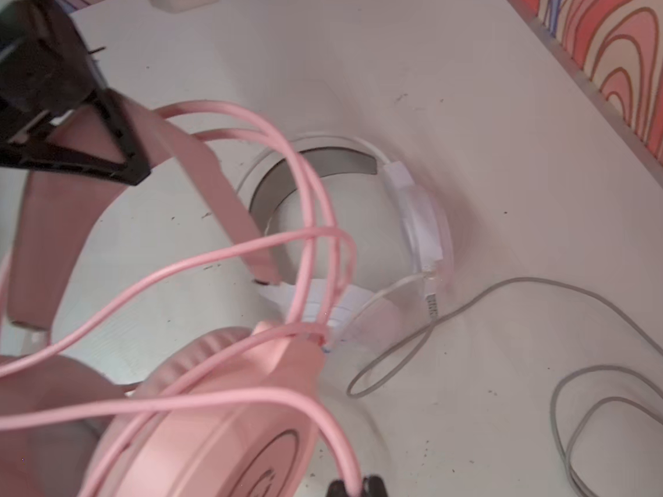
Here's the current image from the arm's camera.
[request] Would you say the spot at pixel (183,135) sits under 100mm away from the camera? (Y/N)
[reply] N
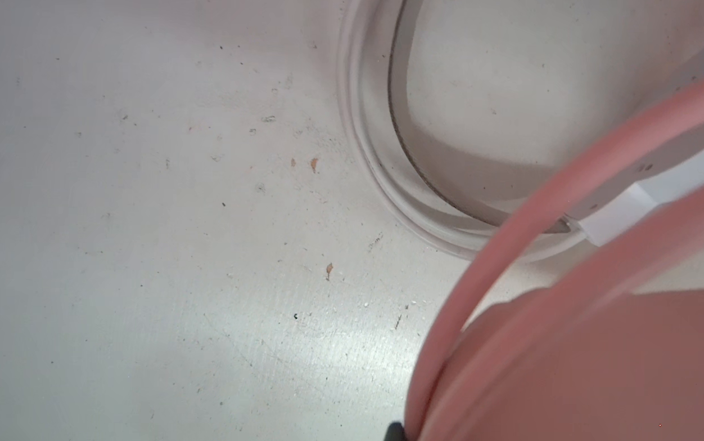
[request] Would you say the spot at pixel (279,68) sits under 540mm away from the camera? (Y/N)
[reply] Y
